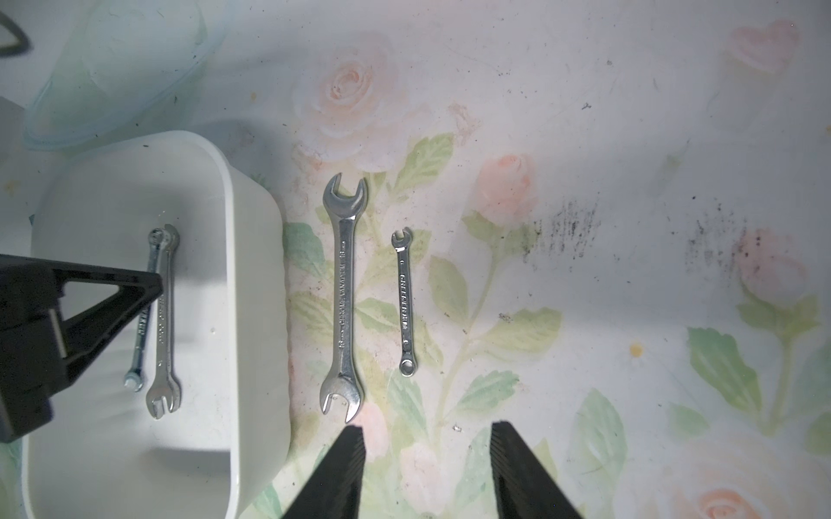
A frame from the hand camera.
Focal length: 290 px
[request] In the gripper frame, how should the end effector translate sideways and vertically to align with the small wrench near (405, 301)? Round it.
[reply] 1 cm to the left / 3 cm down.
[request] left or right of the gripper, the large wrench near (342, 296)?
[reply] Left.
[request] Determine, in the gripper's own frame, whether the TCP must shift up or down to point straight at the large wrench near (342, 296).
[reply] Down.
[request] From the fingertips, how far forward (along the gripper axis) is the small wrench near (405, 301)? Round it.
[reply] Approx. 12 cm.
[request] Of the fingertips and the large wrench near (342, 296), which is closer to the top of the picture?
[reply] The large wrench near (342, 296).
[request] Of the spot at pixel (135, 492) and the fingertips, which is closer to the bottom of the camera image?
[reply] The spot at pixel (135, 492).
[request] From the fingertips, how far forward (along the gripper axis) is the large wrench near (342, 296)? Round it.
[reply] Approx. 13 cm.
